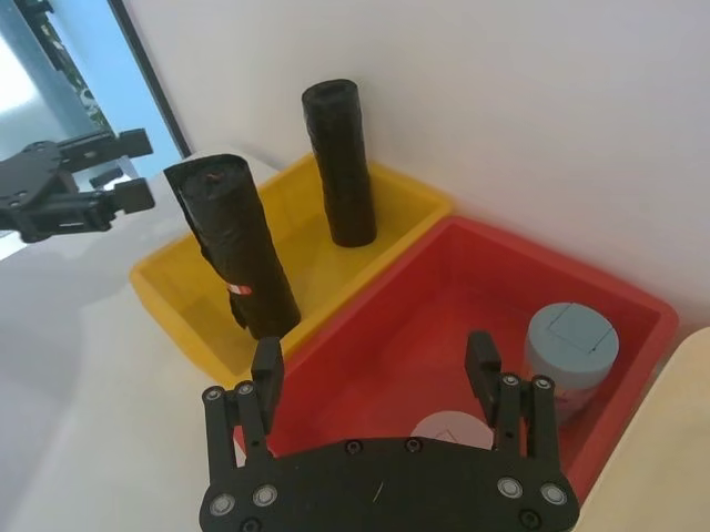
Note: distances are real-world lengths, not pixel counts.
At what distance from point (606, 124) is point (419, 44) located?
143 millimetres

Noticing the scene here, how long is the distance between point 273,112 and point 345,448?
48.3cm

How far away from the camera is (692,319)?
0.951 feet

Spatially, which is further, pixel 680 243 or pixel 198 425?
pixel 198 425

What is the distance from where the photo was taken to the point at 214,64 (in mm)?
560

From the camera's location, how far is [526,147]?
0.308 m

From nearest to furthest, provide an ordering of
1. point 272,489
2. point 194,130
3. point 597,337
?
point 272,489
point 597,337
point 194,130

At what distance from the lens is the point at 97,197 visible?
24.9 cm

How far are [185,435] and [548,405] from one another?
29.4 centimetres

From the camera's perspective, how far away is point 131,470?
0.330 meters

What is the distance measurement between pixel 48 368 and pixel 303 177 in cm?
30.9

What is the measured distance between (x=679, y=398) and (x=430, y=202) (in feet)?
0.765

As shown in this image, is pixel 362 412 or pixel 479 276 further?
pixel 479 276

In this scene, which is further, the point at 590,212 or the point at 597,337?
the point at 590,212

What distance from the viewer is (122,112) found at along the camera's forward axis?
46.79 inches

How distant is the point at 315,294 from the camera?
1.372 ft

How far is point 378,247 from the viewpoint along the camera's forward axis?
0.444 metres

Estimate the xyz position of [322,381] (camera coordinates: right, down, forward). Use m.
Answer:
(-0.025, 0.084, 0.315)

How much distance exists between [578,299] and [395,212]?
7.41 inches

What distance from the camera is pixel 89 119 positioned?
6.614ft

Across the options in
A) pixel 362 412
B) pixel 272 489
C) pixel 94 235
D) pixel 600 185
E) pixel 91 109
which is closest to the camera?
pixel 272 489

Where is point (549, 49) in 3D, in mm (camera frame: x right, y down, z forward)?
(114, -129, 256)

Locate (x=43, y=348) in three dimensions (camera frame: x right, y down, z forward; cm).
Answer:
(-31.0, 8.2, 42.7)
